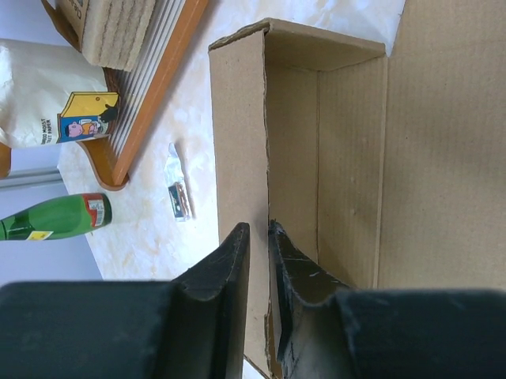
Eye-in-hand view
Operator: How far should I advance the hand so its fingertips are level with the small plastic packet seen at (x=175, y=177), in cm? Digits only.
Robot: 17.0
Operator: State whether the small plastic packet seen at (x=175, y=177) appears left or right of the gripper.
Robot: left
